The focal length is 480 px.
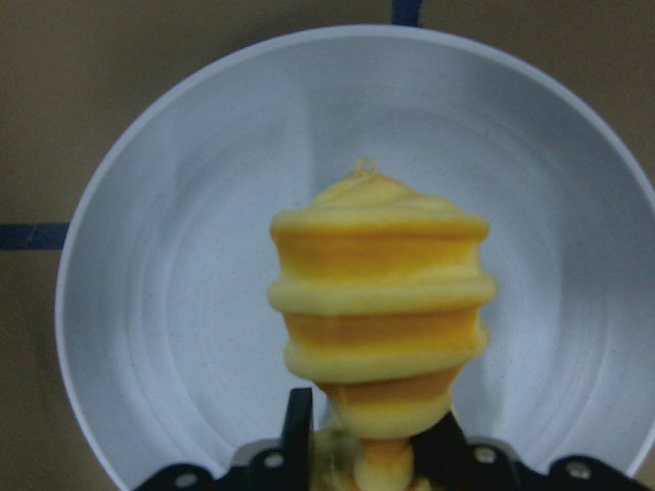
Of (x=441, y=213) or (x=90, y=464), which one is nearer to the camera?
(x=441, y=213)

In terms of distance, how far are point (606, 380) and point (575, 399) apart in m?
0.014

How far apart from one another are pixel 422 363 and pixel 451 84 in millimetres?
83

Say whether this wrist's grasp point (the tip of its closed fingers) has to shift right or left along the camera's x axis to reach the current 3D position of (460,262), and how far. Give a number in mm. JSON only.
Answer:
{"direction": "right", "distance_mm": 21}

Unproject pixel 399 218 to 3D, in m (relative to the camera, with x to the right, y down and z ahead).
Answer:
(0.017, -0.007, 0.114)

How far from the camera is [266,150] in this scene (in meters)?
0.163

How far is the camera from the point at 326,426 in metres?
0.147

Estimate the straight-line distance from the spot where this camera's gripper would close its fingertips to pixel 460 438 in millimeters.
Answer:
45

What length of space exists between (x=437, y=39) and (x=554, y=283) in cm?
9.7

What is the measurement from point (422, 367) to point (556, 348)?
0.089 meters

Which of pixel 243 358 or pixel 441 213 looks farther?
pixel 243 358

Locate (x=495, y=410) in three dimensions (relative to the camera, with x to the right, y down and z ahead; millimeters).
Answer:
(65, 64, 185)

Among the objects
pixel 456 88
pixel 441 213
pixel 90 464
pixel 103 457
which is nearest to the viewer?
pixel 441 213

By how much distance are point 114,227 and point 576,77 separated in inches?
6.27

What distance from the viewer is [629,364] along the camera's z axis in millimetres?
159

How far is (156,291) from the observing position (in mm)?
178

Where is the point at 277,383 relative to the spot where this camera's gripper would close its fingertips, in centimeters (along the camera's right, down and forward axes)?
(-3.2, -0.4, 2.6)

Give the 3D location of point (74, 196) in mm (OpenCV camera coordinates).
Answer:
(-93, -18, 173)

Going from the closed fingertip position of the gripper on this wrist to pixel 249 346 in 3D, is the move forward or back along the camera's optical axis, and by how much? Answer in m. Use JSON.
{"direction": "forward", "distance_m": 0.022}

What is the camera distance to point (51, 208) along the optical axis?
17.5 centimetres

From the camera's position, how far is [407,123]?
157 millimetres

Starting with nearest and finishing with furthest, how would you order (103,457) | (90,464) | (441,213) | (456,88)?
(441,213) < (456,88) < (103,457) < (90,464)

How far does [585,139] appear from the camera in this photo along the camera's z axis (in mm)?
137

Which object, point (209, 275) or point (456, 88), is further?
point (209, 275)

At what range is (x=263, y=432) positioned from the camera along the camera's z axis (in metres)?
0.128

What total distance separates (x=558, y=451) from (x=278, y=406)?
105 mm

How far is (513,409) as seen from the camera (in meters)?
0.185
